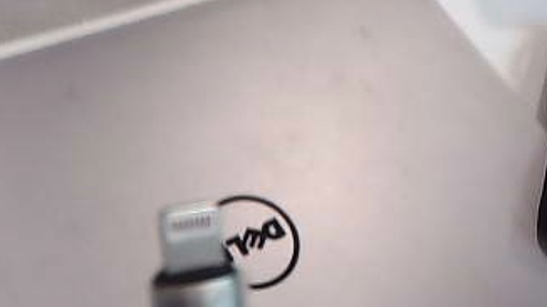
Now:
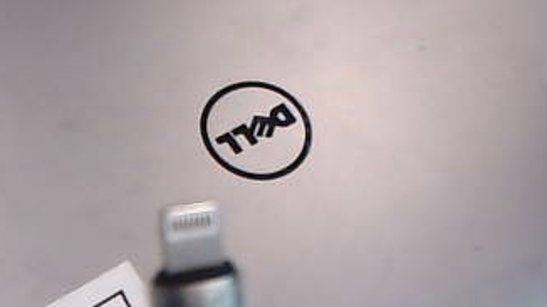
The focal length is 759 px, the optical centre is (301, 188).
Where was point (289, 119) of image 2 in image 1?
[279, 233]
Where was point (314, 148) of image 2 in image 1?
[302, 261]
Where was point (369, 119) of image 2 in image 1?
[354, 237]
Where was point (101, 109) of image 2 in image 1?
[104, 214]
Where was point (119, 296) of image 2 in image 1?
out of view
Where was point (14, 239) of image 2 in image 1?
out of view
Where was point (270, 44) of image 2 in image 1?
[266, 161]
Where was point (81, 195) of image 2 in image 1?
[79, 296]
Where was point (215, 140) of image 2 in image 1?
hidden
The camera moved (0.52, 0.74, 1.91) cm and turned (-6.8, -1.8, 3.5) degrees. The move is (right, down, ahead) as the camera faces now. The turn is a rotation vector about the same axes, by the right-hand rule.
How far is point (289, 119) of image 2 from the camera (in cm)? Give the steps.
In image 1: (279, 233)
Lens distortion: small
With the camera's turn undone = (279, 233) rotated by (6.8, 1.8, -3.5) degrees = (303, 143)
Shift in y = 143 - 119 = 24 px
Pixels from centre = 143 - 188 = -45 px
Depth = (focal length × move down - pixels from centre × move ahead) / shift = (759 × 0.74 - (-45) × 1.91) / 24 = (561.66 - (-85.95)) / 24 = 647.61 / 24 = 27.0 cm
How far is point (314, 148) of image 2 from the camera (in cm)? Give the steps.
In image 1: (302, 261)
Lens distortion: small
With the camera's turn undone = (302, 261) rotated by (6.8, 1.8, -3.5) degrees = (328, 170)
Shift in y = 170 - 148 = 22 px
Pixels from centre = 170 - 188 = -18 px
Depth = (focal length × move down - pixels from centre × move ahead) / shift = (759 × 0.74 - (-18) × 1.91) / 22 = (561.66 - (-34.38)) / 22 = 596.04 / 22 = 27.1 cm
